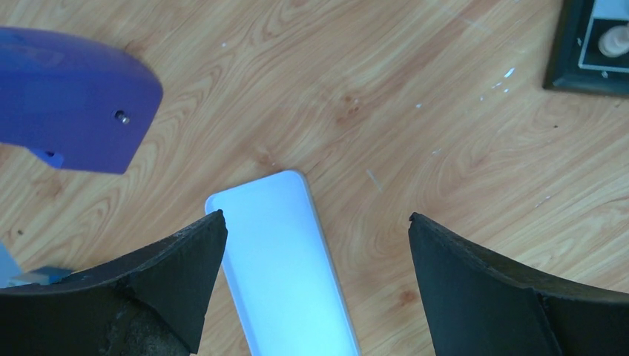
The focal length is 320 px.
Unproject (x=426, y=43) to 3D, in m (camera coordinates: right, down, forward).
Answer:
(0.085, -0.110, 0.255)

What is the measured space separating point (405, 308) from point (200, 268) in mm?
214

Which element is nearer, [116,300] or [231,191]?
[116,300]

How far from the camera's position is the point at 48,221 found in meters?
0.36

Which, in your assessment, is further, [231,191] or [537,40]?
[231,191]

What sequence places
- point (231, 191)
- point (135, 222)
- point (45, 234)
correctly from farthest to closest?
point (45, 234) → point (135, 222) → point (231, 191)

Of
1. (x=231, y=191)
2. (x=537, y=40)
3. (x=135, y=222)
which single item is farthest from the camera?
(x=135, y=222)

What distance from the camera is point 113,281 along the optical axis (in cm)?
7.0

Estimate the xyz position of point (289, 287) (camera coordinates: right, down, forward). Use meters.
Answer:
(-0.028, 0.098, 0.296)

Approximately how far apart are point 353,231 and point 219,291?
14.9 centimetres

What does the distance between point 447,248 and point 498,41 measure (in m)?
0.21

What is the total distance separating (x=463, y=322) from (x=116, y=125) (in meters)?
0.31

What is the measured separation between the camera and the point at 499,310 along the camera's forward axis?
7.7 cm

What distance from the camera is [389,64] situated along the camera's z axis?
0.26 metres

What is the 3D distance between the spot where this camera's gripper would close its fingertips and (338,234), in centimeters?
14.0

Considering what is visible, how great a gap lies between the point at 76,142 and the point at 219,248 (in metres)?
0.21

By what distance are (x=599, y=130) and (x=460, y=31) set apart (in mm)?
126

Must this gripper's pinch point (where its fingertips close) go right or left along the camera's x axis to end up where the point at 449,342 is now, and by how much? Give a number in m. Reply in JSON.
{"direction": "right", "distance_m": 0.044}

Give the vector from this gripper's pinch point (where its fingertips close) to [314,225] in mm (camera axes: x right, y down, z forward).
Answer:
(-3, 22, 136)

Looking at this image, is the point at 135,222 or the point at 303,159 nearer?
the point at 303,159

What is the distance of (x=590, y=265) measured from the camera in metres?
0.24

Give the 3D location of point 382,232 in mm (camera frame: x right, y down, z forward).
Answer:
(53, 44, 276)

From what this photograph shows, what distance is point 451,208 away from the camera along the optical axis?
26.1cm

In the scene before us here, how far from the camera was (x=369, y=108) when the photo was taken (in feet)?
0.88

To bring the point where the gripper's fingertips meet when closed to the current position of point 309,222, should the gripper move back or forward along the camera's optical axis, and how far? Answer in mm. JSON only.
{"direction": "forward", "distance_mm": 137}

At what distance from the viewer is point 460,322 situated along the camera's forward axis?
3.82 inches

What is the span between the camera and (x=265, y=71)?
0.943 ft
